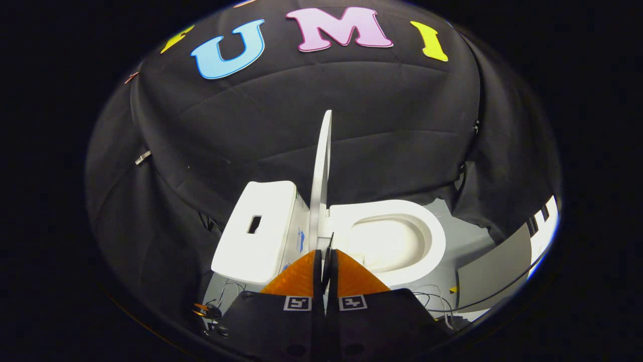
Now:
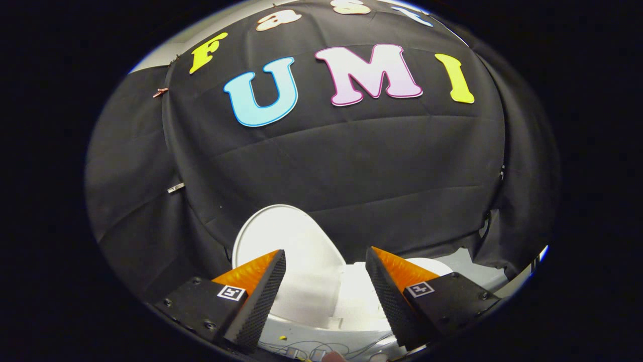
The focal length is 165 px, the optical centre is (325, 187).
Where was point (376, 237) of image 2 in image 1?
[351, 178]
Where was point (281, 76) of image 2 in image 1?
[249, 34]
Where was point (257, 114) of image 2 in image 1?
[222, 67]
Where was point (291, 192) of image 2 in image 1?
[258, 136]
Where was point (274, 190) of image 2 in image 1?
[240, 137]
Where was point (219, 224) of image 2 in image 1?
[189, 187]
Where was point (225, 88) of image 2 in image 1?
[192, 53]
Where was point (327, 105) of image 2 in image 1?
[294, 52]
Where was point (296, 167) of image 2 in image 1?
[260, 112]
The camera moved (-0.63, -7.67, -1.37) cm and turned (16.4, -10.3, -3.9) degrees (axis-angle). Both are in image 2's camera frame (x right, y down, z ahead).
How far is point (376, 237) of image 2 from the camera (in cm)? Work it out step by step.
Same point in image 1: (351, 178)
Lens distortion: too large to triangulate
Depth ≈ 79.0 cm
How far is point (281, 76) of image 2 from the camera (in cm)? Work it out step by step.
Same point in image 1: (249, 34)
Lens distortion: too large to triangulate
Depth ≈ 46.8 cm
